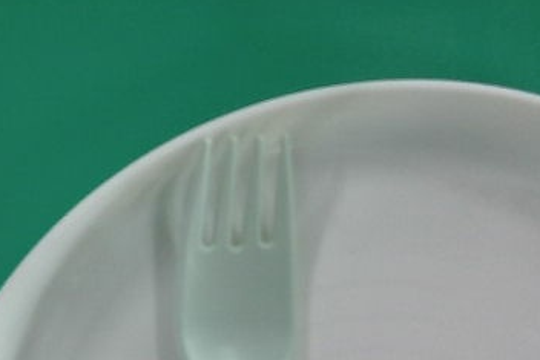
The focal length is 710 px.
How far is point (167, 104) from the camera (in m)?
0.15
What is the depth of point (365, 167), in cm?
14.5
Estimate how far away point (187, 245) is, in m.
0.14
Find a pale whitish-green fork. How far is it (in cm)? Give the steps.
Location: (237, 278)
Endpoints: (178, 322), (293, 322)
Size in pixels = 293 - 178 = 115 px
True size ≈ 2.3 cm
Distance = focal length × true size / size in pixels = 710 × 2.3 / 115 = 14.2 cm
